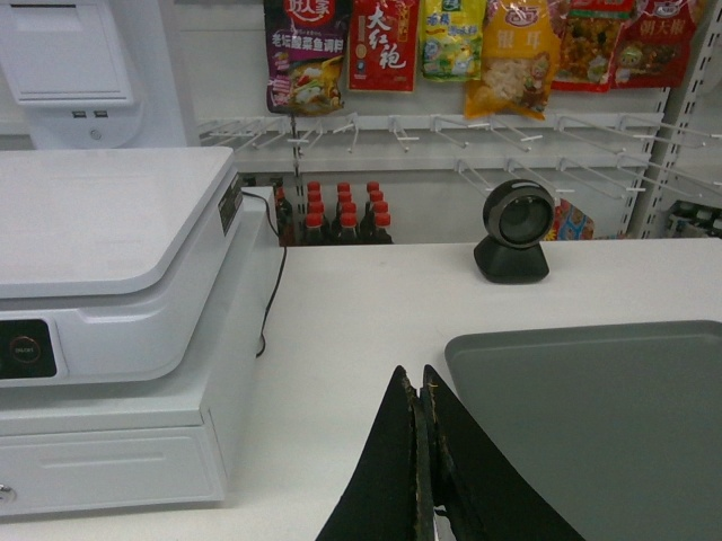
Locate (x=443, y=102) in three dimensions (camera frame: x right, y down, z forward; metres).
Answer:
(0.160, -0.402, 1.039)

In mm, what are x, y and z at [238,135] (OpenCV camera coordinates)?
(-302, -321, 1025)

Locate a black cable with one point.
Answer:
(275, 290)

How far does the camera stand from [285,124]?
1.022 m

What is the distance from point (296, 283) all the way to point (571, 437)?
38.3 cm

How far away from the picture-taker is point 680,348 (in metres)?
0.499

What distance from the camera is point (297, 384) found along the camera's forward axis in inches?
17.81

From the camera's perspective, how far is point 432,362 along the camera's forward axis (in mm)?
485

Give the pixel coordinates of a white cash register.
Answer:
(107,282)

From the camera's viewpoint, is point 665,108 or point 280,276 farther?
point 665,108

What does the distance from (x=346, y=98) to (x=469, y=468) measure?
41.02 inches

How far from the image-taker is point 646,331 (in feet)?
1.694

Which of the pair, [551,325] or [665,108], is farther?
[665,108]

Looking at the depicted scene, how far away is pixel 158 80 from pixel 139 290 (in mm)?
368

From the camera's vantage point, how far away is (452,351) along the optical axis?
1.589ft

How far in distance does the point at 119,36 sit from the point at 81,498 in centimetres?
43.7

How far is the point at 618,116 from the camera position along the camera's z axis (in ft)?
3.538

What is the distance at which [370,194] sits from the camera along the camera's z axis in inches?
40.00

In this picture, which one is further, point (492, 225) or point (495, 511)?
point (492, 225)
